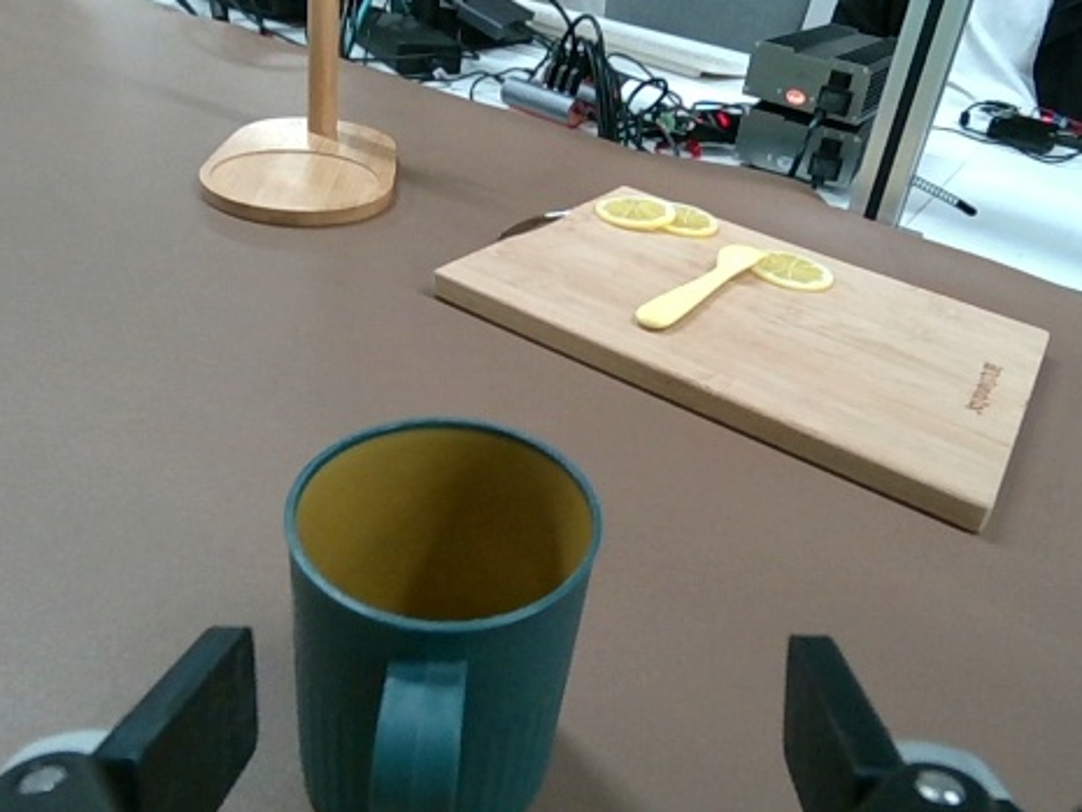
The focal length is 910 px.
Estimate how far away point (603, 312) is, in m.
0.52
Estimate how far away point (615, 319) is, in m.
0.52
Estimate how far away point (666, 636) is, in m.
0.34
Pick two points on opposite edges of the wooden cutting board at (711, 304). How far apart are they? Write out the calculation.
Actual span: about 31.8 cm
Endpoints: (540, 231), (1015, 434)
Span in pixels = sqrt((1015 - 540)^2 + (434 - 231)^2) = 517 px
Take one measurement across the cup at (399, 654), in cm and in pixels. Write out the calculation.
Actual span: about 7.0 cm
Endpoints: (297, 661), (573, 644)
Span in pixels = sqrt((573 - 297)^2 + (661 - 644)^2) = 277 px
